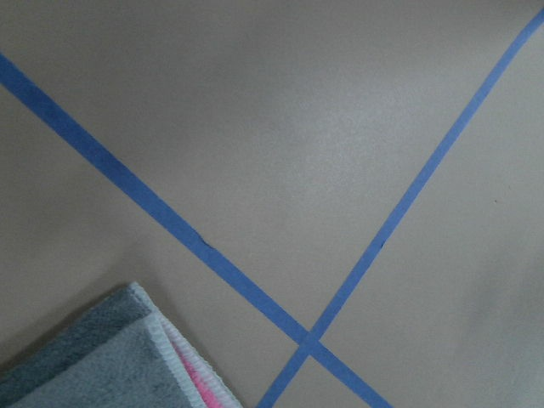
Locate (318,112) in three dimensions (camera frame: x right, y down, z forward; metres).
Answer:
(0.029, -0.059, 0.248)

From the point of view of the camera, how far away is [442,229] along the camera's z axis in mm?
299

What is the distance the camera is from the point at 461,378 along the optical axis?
12.38 inches

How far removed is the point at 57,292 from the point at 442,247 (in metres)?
0.26

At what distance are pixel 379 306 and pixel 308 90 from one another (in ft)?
0.51

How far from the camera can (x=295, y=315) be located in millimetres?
247

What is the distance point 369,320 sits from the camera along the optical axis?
27.2 cm

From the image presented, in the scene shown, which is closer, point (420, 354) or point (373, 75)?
point (373, 75)

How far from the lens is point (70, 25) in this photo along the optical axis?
0.19 metres

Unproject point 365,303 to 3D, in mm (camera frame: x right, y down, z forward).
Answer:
(64, 67, 270)

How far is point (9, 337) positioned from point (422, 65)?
0.30 m

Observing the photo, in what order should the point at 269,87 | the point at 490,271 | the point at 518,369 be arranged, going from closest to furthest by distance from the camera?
the point at 269,87, the point at 490,271, the point at 518,369

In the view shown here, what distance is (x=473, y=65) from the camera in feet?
1.00

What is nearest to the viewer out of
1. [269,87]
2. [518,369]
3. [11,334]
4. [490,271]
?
[11,334]

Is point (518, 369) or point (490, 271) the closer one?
point (490, 271)

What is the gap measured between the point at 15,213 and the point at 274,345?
0.16m

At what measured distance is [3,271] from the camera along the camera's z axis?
0.593 feet

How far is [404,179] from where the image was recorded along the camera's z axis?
0.920 ft

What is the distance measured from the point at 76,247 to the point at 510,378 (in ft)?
1.19

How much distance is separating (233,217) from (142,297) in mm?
65

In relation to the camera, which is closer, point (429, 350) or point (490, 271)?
point (429, 350)

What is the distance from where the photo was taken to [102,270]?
19.9 centimetres

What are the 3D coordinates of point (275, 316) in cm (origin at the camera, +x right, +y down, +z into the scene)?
(0.2, 6.8, 24.1)
